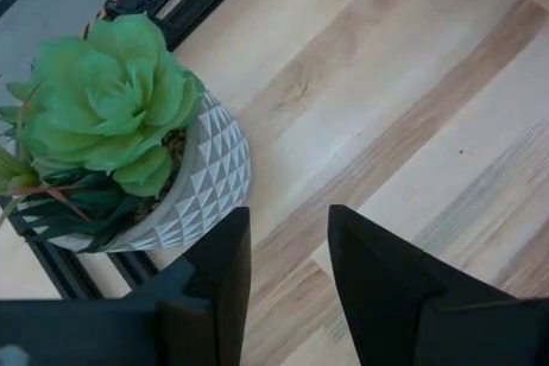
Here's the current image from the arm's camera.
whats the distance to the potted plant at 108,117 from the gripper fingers Around 12.7 centimeters.
